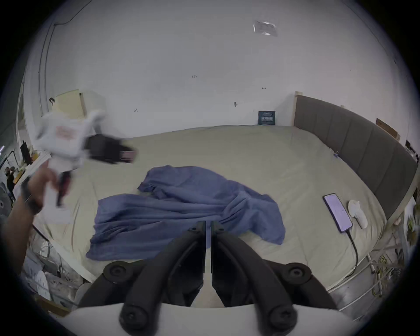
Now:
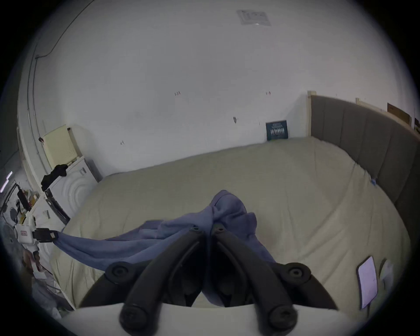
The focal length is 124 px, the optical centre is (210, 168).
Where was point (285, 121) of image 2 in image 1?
[274, 112]
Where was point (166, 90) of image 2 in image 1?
[185, 72]
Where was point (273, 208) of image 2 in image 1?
[258, 154]
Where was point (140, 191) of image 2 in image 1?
[155, 146]
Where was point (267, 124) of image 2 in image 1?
[259, 112]
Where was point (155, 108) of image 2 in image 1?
[173, 84]
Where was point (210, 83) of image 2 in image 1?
[221, 73]
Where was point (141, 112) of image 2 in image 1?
[159, 86]
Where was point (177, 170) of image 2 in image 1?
[186, 134]
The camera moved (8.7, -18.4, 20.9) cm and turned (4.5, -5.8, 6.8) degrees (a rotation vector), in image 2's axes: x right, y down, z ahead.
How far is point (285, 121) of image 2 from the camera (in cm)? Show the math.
Match in image 1: (274, 112)
Lens distortion: too large to triangulate
Depth by eye ≈ 78.8 cm
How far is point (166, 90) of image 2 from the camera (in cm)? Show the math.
Match in image 1: (185, 72)
Lens distortion: too large to triangulate
Depth by eye ≈ 71.8 cm
